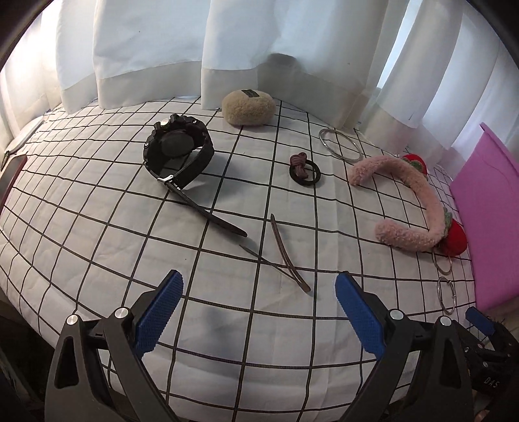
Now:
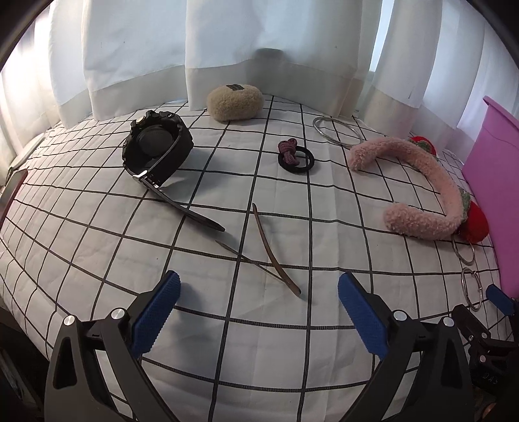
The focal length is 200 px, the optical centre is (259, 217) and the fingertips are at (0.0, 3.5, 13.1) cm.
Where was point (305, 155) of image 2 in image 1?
[312, 168]
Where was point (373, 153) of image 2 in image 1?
[371, 170]
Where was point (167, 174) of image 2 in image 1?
[190, 178]
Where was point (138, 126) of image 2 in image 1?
[163, 129]
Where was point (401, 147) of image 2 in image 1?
[395, 165]
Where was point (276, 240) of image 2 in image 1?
[288, 245]
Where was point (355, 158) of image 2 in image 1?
[355, 175]
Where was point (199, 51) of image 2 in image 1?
[217, 53]
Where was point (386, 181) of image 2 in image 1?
[379, 196]
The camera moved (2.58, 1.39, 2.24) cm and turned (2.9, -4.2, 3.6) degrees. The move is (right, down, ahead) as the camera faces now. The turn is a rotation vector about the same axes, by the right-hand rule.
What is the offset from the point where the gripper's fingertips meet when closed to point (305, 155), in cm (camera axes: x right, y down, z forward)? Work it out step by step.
In image 1: (312, 168)
Lens distortion: small
With the camera's turn undone = (312, 168) rotated by (-2.9, 4.2, -3.6) degrees = (324, 174)
Disparity in x = 324 - 305 = 19 px
Pixels from centre = 324 - 259 = 65 px
Depth = (focal length * move right - pixels from centre * move ahead) / disparity = (200 * 2.58 - 65 * 2.24) / 19 = (516 - 145.6) / 19 = 370.4 / 19 = 19.5 cm
Right of the camera: about 4.8 cm
Down from the camera: about -6.4 cm
Offset = (right, down, depth) - fingertips = (4.8, -6.4, 19.5) - (0.0, 3.5, 13.1) = (4.8, -9.9, 6.4) cm
Between the fingers? no
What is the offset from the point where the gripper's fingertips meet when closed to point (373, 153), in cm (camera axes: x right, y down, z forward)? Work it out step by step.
In image 1: (371, 170)
Lens distortion: too large to triangulate
Depth by eye: about 18.3 cm
Right of the camera: about 12.4 cm
Down from the camera: about -7.0 cm
Offset = (right, down, depth) - fingertips = (12.4, -7.0, 18.3) - (0.0, 3.5, 13.1) = (12.4, -10.5, 5.2) cm
Between the fingers? no
